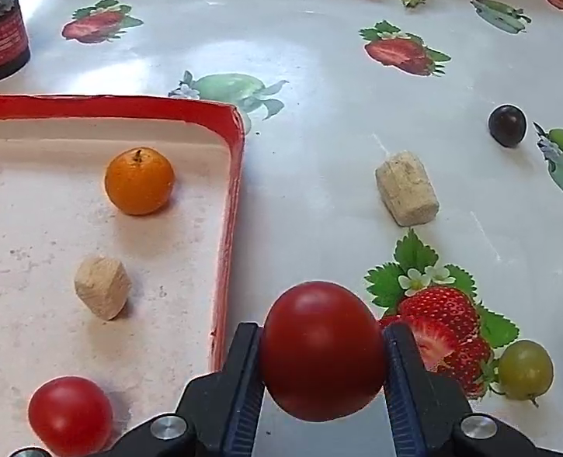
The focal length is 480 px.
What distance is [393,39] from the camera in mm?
390

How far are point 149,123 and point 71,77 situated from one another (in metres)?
0.110

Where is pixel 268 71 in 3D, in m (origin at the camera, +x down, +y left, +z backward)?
(-0.115, 0.011, -0.339)

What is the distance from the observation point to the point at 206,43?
35.9cm

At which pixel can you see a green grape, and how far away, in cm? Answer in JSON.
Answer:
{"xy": [526, 370], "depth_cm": 18.1}

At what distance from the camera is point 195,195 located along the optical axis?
254 mm

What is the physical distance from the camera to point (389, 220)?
0.839 feet

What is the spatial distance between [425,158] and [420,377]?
22.0cm

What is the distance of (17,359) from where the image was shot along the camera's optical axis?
18.6 cm

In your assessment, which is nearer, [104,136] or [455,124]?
[104,136]

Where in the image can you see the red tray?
(227,195)

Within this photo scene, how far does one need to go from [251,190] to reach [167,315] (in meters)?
0.088

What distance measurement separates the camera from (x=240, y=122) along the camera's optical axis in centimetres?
25.2

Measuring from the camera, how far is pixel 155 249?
230mm

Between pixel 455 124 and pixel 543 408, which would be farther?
pixel 455 124

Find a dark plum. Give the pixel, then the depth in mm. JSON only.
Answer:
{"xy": [507, 124], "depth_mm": 295}

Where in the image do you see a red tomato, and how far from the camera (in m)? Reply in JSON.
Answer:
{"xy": [321, 351], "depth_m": 0.104}

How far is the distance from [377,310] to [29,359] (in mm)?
162

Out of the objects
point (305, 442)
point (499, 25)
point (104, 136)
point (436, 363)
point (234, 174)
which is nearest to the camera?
point (305, 442)

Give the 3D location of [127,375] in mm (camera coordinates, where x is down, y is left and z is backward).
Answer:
(62, 66, -189)

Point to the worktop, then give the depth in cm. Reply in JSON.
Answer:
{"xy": [315, 109], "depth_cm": 31.4}

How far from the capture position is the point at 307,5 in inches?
16.56
